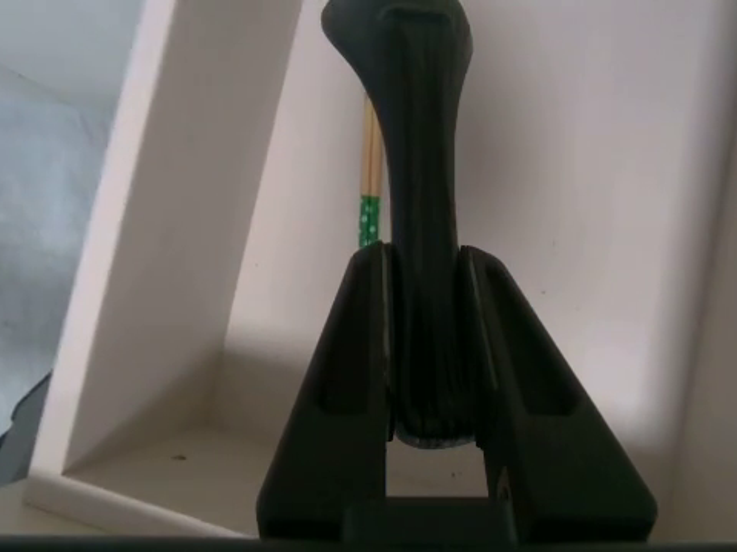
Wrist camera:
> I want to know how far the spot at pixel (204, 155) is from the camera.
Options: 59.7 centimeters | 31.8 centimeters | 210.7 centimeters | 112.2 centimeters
31.8 centimeters
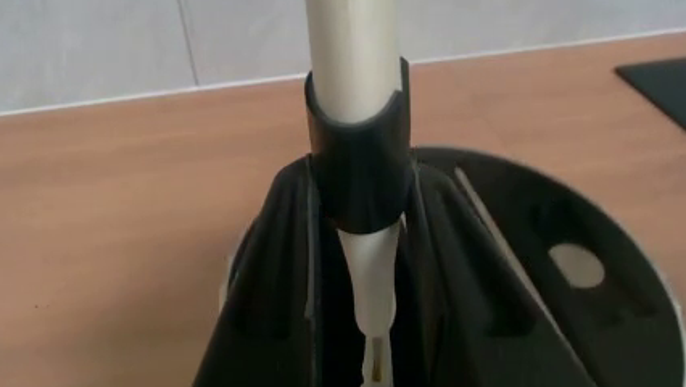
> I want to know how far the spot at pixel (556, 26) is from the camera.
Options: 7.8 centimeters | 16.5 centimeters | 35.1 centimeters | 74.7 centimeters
74.7 centimeters
